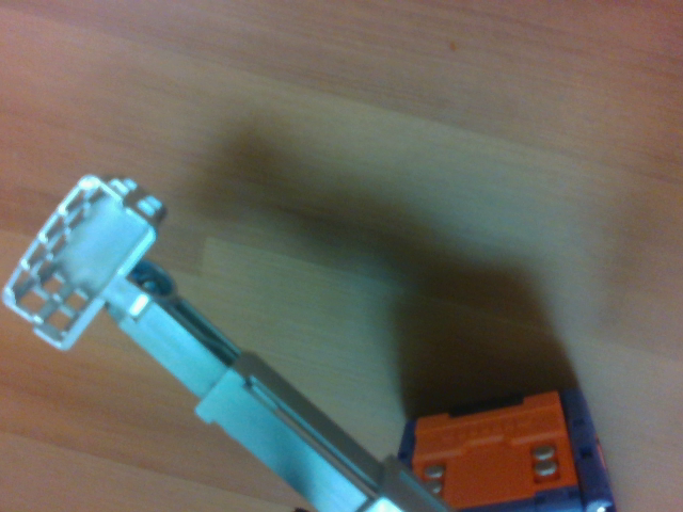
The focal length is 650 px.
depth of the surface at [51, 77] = 15.4 centimeters.
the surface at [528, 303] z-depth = 17.0 centimeters.
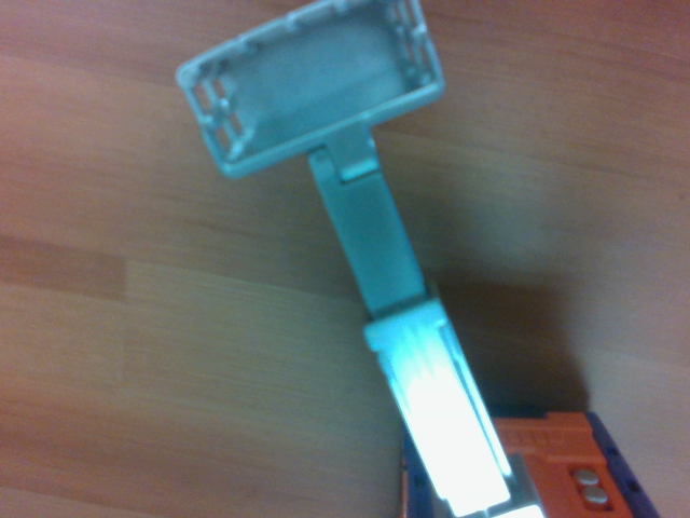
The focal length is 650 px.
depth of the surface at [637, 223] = 15.2 centimeters.
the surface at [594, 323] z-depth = 16.6 centimeters.
